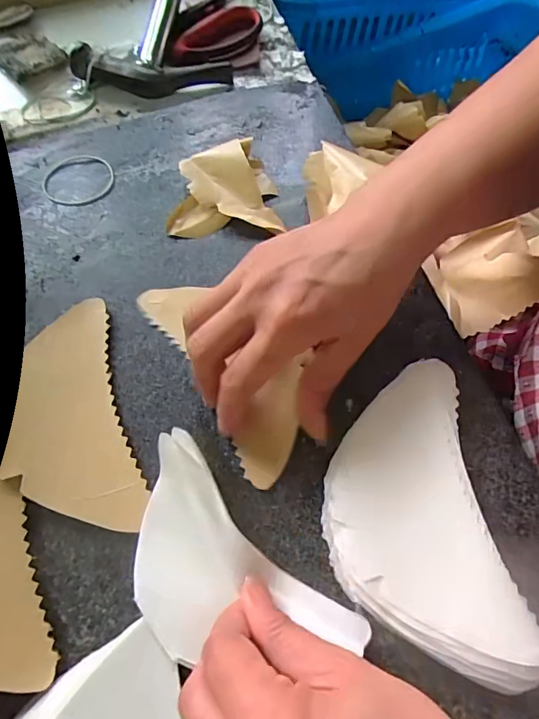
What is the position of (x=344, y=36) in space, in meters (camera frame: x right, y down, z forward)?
(0.100, -0.432, 0.610)

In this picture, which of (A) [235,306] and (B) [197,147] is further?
(B) [197,147]

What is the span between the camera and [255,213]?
0.337 m

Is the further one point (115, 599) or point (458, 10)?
point (458, 10)

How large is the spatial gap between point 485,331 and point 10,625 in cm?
37.0

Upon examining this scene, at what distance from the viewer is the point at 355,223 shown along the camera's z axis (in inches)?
9.39

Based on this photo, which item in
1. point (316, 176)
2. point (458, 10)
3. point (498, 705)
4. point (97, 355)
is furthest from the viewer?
point (458, 10)

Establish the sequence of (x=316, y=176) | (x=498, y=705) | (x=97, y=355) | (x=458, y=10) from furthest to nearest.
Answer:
(x=458, y=10)
(x=316, y=176)
(x=97, y=355)
(x=498, y=705)

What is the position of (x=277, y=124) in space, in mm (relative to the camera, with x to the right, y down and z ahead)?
(6, -196, 381)

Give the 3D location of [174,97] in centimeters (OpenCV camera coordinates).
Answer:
(-8.9, -24.4, 42.4)

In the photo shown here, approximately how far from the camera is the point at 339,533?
0.237 metres

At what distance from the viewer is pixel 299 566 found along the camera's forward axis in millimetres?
246

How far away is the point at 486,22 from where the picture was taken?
0.617 m

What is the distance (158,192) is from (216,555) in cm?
26.7

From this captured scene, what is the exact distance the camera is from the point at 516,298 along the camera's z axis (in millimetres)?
348

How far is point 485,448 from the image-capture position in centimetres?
26.7

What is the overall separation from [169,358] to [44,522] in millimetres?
118

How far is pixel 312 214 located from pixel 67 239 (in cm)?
18.2

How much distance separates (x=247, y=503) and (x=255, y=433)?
0.040m

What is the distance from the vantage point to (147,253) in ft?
1.089

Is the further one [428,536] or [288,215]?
[288,215]

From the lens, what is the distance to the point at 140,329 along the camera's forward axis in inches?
12.05

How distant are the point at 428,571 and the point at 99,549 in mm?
175
